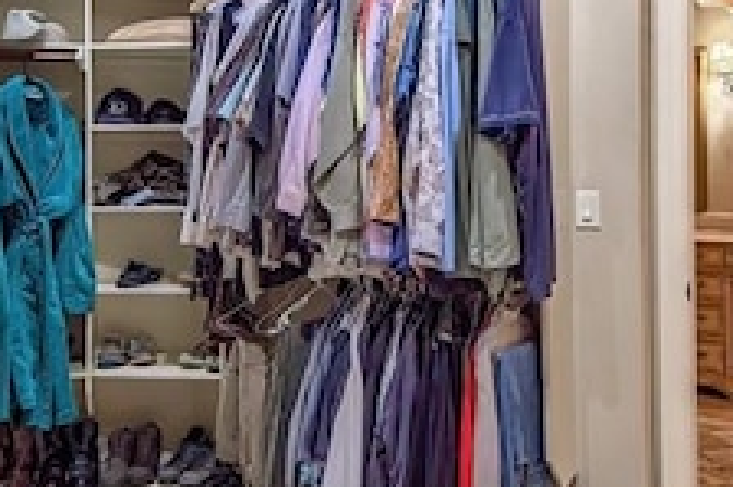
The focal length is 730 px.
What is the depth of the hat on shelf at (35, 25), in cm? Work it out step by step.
Opposite edges: (1, 31), (68, 34)
Actual size ≈ 24.4 cm
Apparent size = √((68 - 1)² + (34 - 31)²) = 67 px
Distance from the camera = focal length × actual size / apparent size = 730 × 24.4 / 67 = 265.9 cm
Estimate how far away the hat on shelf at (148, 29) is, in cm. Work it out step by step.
Opposite edges: (109, 33), (192, 33)
Actual size ≈ 30.8 cm
Apparent size = 192 - 109 = 83 px
Distance from the camera = focal length × actual size / apparent size = 730 × 30.8 / 83 = 270.9 cm
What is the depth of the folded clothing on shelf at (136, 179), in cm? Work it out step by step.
Opposite edges: (95, 187), (187, 187)
Actual size ≈ 35.8 cm
Apparent size = 187 - 95 = 92 px
Distance from the camera = focal length × actual size / apparent size = 730 × 35.8 / 92 = 284.1 cm
